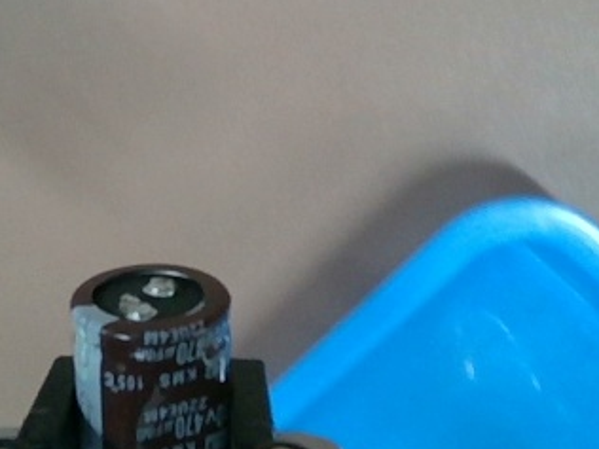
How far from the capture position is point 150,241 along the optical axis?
0.306 metres

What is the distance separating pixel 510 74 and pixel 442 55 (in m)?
0.026

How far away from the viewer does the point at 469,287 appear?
1.003ft

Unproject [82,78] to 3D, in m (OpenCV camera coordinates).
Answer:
(-0.087, -0.059, 0.284)

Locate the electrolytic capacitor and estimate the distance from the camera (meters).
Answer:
(154,368), 0.131 meters

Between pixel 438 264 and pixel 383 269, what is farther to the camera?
pixel 383 269

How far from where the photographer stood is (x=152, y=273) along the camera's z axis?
0.490 feet

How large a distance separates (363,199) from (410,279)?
1.60 inches

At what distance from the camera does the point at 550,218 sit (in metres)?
0.266

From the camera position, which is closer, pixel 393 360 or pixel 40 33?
pixel 40 33

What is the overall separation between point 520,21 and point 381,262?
106 millimetres

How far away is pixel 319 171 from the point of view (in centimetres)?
29.4

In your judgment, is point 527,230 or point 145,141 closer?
point 527,230

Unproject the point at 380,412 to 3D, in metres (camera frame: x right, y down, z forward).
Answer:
(0.033, 0.078, 0.325)

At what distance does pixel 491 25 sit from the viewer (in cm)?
27.5

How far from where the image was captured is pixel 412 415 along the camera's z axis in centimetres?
32.5

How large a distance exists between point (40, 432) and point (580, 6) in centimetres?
23.5

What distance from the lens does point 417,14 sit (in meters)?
0.274
